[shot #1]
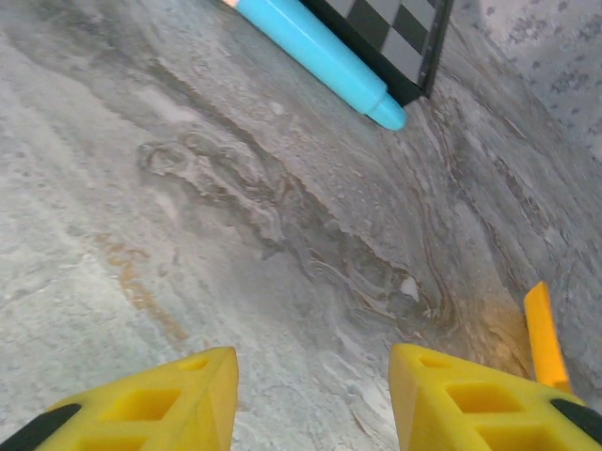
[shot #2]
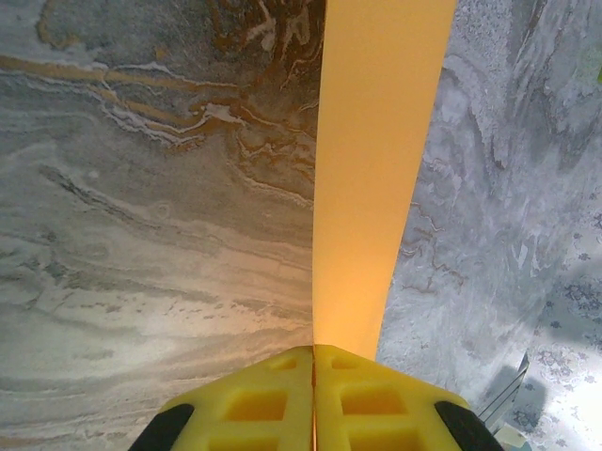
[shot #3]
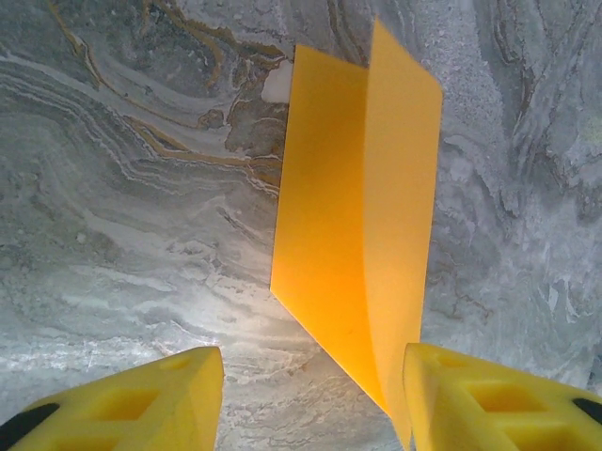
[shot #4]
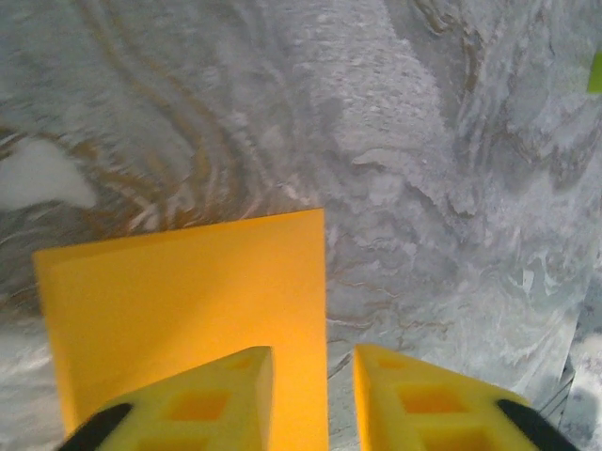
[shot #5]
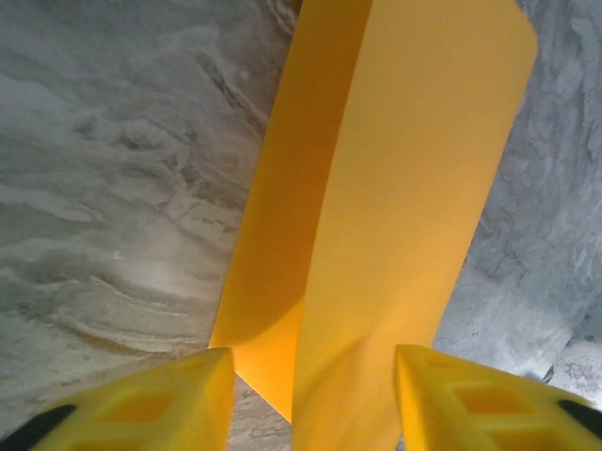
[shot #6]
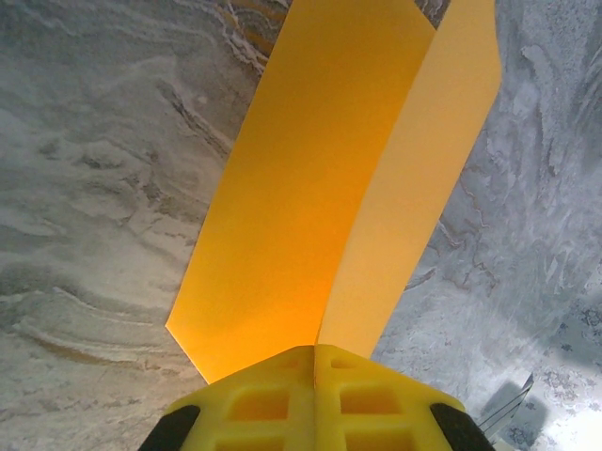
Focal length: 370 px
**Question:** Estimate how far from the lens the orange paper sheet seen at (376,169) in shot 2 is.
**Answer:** 138 millimeters

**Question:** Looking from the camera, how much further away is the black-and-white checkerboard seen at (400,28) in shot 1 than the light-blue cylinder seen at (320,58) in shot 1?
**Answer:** 43 millimeters

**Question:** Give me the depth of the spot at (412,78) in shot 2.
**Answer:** 137 millimeters

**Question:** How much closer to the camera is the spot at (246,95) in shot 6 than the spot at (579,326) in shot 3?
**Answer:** 365 millimeters

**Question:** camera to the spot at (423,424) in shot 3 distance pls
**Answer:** 79 millimeters

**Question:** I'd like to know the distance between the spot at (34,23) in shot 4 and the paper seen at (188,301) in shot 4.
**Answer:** 83 millimeters

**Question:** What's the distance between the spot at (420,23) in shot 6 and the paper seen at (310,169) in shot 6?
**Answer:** 46 millimeters

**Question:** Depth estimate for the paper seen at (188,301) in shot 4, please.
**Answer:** 119 millimeters

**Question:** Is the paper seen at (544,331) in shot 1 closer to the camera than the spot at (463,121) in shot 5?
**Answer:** no

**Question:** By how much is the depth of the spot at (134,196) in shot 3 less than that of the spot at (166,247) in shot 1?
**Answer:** 90 millimeters

